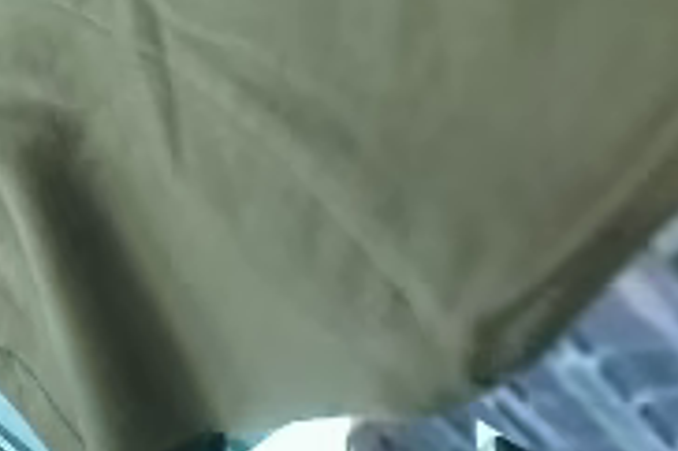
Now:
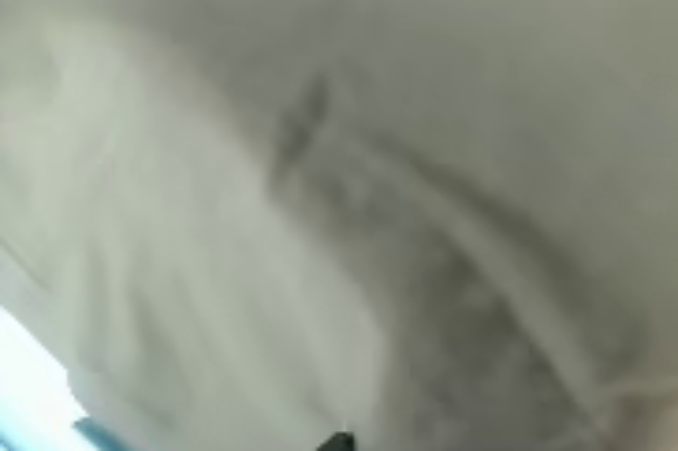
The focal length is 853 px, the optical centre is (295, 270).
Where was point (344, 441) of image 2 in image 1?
on the gripper
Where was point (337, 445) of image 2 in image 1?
on the gripper
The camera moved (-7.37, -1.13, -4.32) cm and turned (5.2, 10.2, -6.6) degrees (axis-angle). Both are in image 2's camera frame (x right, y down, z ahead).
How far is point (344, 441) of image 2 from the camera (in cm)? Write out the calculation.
In image 1: it moves with the camera, so can't triangulate
Estimated depth ≈ 16.0 cm
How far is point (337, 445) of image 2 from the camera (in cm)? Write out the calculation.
In image 1: it moves with the camera, so can't triangulate
Estimated depth ≈ 15.7 cm
